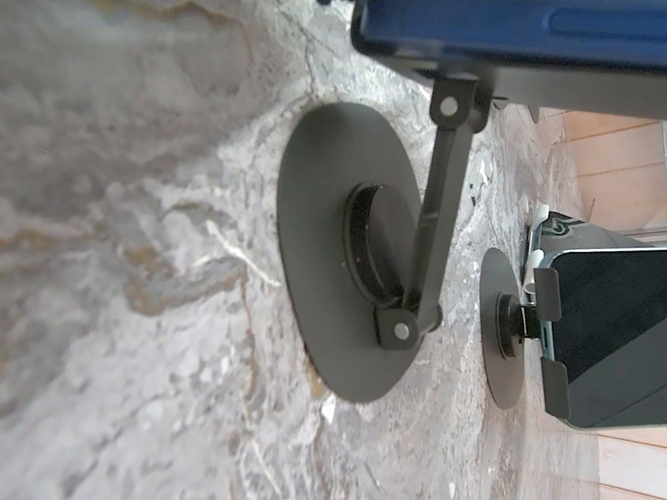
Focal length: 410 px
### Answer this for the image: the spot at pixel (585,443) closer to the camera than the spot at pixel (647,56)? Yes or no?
no

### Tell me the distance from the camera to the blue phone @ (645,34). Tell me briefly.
Maybe 0.061 metres.

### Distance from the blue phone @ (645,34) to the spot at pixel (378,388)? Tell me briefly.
About 0.101 metres, straight-line.

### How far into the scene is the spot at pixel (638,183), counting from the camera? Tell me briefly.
Roughly 0.777 metres from the viewpoint.

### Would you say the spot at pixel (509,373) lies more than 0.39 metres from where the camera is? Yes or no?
no

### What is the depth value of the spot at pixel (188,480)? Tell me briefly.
Estimated at 0.074 metres.

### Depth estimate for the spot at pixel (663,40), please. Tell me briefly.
About 0.060 metres.

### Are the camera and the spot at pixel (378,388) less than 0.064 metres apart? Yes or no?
no

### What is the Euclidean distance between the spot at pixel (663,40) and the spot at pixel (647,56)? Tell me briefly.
Estimated: 0.003 metres.

